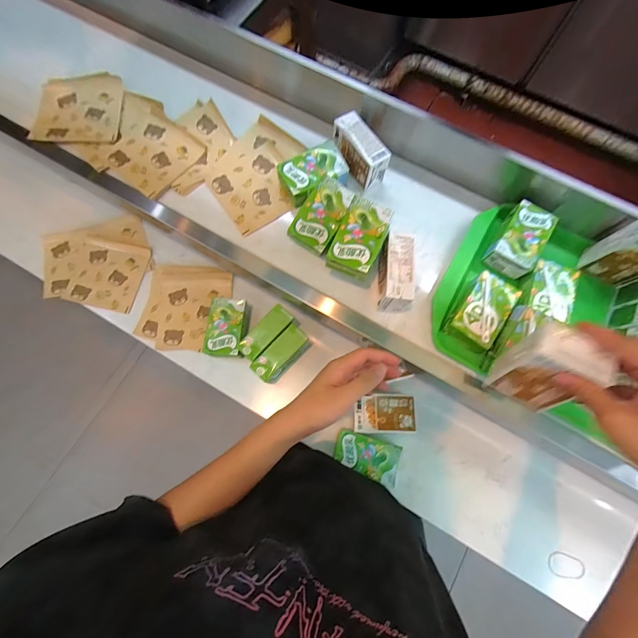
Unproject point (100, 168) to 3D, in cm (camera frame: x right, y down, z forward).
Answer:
(-40.6, -27.8, 58.6)

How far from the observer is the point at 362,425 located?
53.7 centimetres

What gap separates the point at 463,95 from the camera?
5.197 ft

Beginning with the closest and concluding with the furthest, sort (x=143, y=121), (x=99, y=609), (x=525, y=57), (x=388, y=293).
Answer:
(x=99, y=609) → (x=388, y=293) → (x=143, y=121) → (x=525, y=57)

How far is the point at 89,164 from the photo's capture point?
59.1 centimetres

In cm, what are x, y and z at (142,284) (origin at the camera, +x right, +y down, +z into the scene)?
(-36.6, -6.9, 65.3)

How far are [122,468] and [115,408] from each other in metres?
0.33

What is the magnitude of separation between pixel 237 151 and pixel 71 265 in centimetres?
42.6

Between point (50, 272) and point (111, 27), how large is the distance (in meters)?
0.55

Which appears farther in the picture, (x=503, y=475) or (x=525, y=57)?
(x=525, y=57)

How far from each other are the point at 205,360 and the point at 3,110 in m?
0.65

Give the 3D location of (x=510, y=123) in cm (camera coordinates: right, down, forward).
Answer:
(97.7, -99.3, 163.8)

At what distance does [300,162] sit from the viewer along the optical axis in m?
0.54

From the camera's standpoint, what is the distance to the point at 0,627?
163mm

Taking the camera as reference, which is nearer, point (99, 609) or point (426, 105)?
point (99, 609)

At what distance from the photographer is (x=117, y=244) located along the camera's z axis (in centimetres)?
68.2

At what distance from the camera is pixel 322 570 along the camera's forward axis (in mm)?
242

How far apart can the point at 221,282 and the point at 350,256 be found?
12.32 inches

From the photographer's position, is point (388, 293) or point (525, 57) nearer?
point (388, 293)

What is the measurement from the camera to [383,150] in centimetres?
52.0

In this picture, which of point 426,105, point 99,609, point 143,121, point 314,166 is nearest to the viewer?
point 99,609

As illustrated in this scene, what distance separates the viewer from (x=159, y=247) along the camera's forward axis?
26.29 inches

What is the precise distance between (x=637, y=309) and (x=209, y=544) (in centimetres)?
62.5
